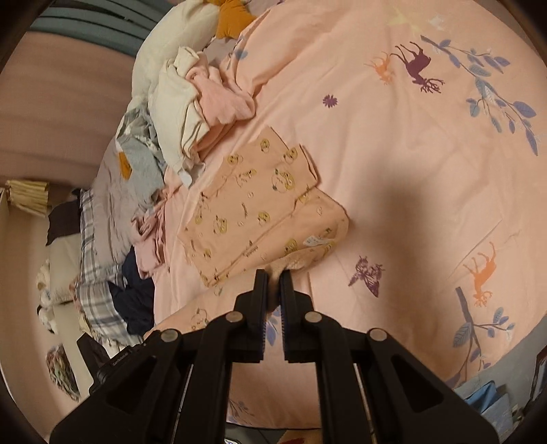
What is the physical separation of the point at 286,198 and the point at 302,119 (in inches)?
5.83

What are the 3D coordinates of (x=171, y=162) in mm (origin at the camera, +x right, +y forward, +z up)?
(-261, 481, 159)

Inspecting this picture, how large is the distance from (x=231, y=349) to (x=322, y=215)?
269 mm

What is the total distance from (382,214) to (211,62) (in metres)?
0.549

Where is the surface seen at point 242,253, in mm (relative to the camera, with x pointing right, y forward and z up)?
(-59, 404, -56)

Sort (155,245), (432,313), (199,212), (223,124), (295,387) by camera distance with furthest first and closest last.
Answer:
(155,245), (199,212), (223,124), (295,387), (432,313)

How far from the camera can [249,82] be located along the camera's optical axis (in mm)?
379

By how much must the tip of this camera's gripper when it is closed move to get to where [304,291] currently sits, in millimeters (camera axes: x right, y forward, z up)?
(49, 194, -70)

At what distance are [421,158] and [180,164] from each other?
496 mm

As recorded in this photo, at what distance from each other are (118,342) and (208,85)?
1.037 m

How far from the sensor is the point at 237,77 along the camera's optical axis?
381 mm

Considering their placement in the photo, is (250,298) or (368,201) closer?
(250,298)

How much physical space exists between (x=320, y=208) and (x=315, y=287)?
0.401ft

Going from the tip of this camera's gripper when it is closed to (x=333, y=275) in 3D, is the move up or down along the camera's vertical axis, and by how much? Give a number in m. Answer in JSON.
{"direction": "down", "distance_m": 0.039}

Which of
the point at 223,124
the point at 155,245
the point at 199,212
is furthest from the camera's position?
the point at 155,245

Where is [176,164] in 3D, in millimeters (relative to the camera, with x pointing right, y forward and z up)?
(-240, 473, 150)

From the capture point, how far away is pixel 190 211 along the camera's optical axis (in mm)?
528

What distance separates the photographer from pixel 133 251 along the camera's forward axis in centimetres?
72.1

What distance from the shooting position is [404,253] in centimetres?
24.2

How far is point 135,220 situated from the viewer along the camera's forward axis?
2.118 feet

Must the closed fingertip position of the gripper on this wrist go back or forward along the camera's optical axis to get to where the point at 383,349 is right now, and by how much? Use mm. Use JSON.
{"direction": "back", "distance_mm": 75}

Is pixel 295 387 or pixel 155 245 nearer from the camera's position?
pixel 295 387

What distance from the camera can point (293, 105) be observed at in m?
0.354

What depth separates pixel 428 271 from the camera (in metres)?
0.219

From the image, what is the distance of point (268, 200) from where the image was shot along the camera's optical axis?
379mm

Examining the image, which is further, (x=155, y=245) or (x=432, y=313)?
(x=155, y=245)

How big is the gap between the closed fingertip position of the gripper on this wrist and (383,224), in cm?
20.4
